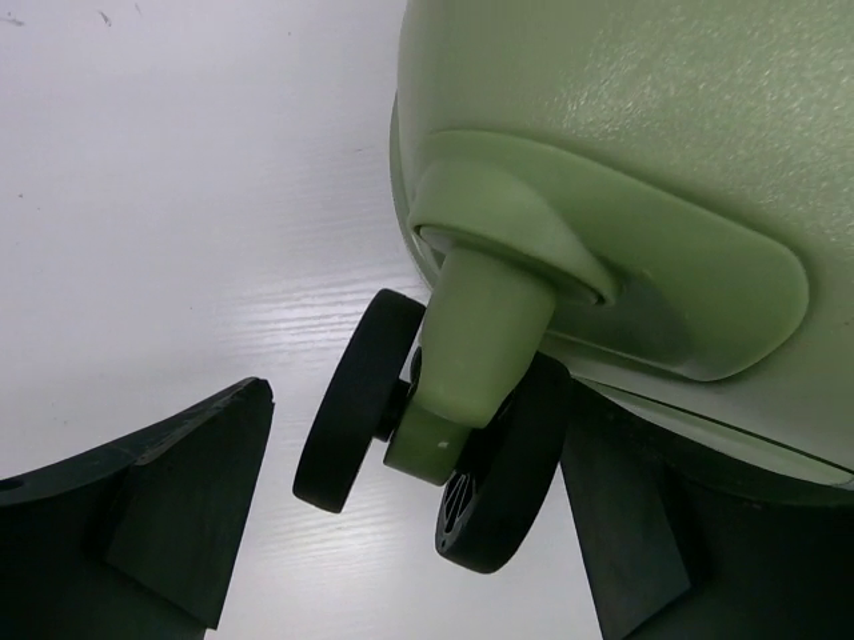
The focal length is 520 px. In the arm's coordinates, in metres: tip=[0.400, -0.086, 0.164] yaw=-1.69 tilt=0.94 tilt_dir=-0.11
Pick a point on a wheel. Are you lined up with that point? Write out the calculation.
Wheel: at (363, 403)
Going straight down, the gripper lands at: (410, 384)
Error right in the picture ≈ -0.009 m
Error up in the picture ≈ -0.002 m
Picture right, in the arm's axes = (cos(yaw), sin(yaw)) = (cos(-1.69), sin(-1.69)) = (-0.119, -0.993)
Picture up, in the arm's axes = (-sin(yaw), cos(yaw)) = (0.993, -0.119)
Move = error right * picture right + error up * picture up = -0.009 * (-0.119, -0.993) + (-0.002) * (0.993, -0.119) = (-0.001, 0.009) m
New position = tip + move = (0.400, -0.086) + (-0.001, 0.009) = (0.399, -0.077) m
Length of the move = sqrt((-0.001)^2 + 0.009^2) = 0.009 m
Lined up (within 0.02 m)? 0.009 < 0.02, so yes
